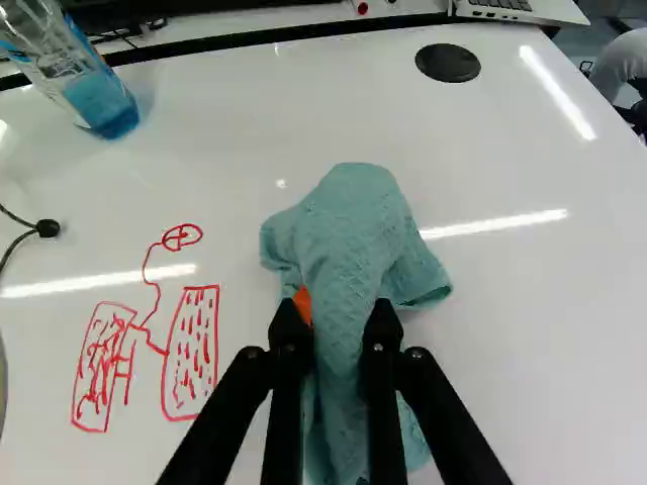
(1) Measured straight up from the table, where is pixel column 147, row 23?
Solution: Its height is 1.7 centimetres.
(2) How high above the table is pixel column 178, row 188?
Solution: Its height is 0.0 centimetres.
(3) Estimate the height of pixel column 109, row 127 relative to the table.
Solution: Its height is 1.5 centimetres.
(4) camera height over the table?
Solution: The camera is at 20.8 centimetres.
